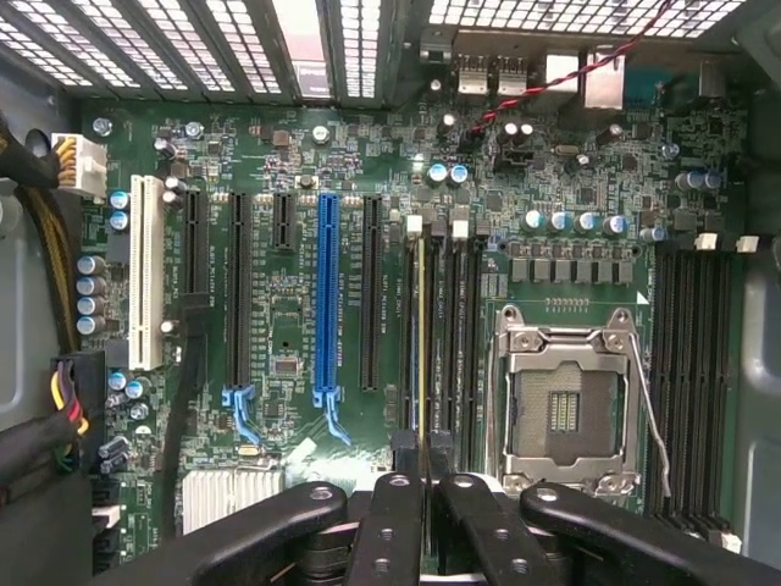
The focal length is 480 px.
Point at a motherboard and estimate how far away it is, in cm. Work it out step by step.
Pixel: (364, 275)
Edge pixels: (82, 330), (660, 326)
Size in the image = sqrt((660 - 82)**2 + (330 - 326)**2) = 578 px
Actual size ~ 27.1 cm
Distance from the camera = focal length * actual size / size in the image = 480 * 27.1 / 578 = 22.5 cm
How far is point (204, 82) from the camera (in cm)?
20.1
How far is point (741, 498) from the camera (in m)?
0.237
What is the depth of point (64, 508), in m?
0.186
